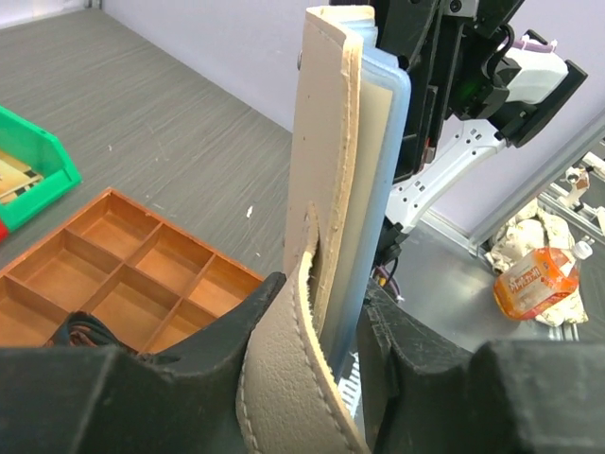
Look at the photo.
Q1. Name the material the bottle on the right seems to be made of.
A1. Clear plastic

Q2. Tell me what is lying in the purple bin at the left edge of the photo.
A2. The bin at the left edge is green, not purple, and it has something tan or yellowish in it.

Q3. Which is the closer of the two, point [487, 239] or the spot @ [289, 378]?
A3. the spot @ [289, 378]

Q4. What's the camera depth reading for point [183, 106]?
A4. 0.827 m

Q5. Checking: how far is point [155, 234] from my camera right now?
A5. 0.571 m

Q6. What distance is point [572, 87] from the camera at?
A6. 0.468 m

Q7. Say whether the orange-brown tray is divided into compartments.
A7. Yes, the tray is divided into several square compartments.

